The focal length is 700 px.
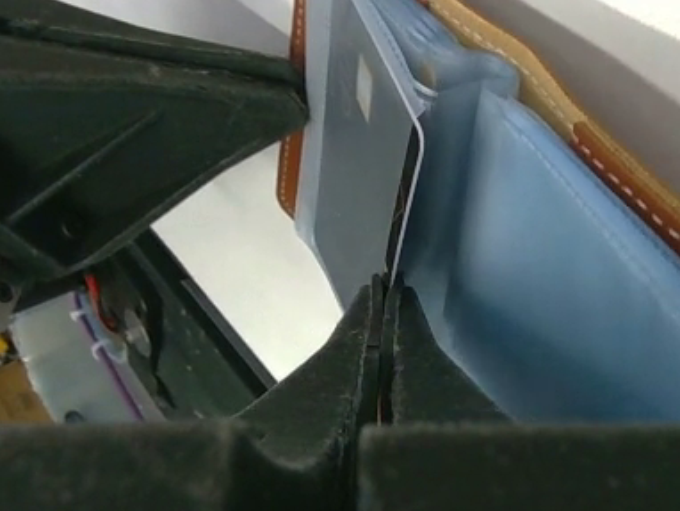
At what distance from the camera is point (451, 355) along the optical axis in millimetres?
144

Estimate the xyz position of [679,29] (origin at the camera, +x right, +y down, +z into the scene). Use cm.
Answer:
(5.3, -3.6, 10.3)

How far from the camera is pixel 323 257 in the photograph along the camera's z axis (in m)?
0.194

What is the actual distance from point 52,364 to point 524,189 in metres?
0.740

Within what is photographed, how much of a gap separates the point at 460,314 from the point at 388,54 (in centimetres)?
5.2

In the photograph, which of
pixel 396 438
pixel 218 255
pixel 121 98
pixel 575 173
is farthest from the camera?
pixel 218 255

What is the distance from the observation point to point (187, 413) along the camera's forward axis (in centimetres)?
41.0

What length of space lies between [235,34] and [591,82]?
0.421ft

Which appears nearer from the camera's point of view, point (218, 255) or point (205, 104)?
point (205, 104)

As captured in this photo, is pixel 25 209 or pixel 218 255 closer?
pixel 25 209

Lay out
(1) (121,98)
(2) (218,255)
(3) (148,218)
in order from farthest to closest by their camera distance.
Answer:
1. (2) (218,255)
2. (3) (148,218)
3. (1) (121,98)

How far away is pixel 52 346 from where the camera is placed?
2.377 ft

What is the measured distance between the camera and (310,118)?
18.1 cm

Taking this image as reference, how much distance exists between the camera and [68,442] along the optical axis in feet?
0.119

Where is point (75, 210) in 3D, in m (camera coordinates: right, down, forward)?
(-0.072, -0.013, 0.200)

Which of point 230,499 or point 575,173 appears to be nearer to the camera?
point 230,499

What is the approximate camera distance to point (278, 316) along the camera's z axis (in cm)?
26.8

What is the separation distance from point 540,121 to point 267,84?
0.089 meters

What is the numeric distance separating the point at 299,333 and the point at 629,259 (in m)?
0.174

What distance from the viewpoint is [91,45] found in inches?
6.87

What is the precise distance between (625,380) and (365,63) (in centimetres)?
7.7

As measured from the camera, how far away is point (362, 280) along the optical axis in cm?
16.4

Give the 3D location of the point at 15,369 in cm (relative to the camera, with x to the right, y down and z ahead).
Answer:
(-108.6, 37.9, 250.2)
